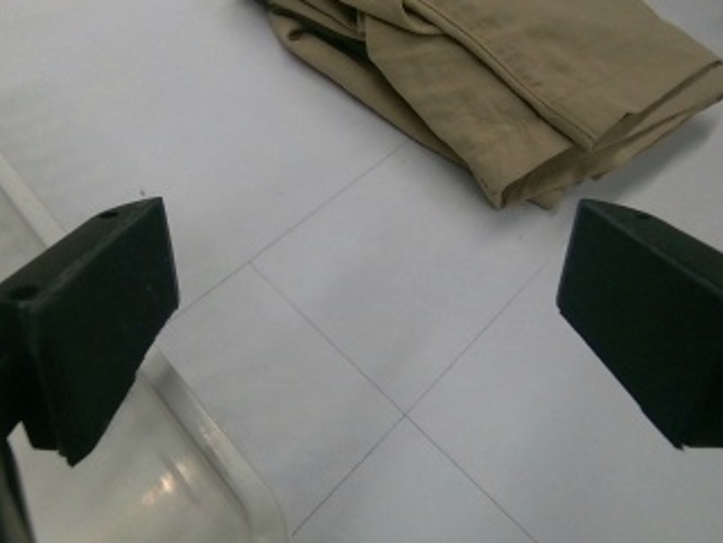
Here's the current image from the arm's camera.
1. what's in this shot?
A folded piece of tan fabric lies on a white surface marked with thin lines, with part of a clear or pale tray at the lower left and two dark gripper jaws at the sides.
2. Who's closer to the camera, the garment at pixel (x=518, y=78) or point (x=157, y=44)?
The garment at pixel (x=518, y=78)
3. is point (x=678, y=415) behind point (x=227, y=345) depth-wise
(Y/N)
N
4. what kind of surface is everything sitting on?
white surface with thin grid lines
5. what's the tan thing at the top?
folded cloth, maybe clothing
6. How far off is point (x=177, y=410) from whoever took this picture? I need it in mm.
99 mm
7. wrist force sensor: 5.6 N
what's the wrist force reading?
The wrist force sensor reads 5.6 N.
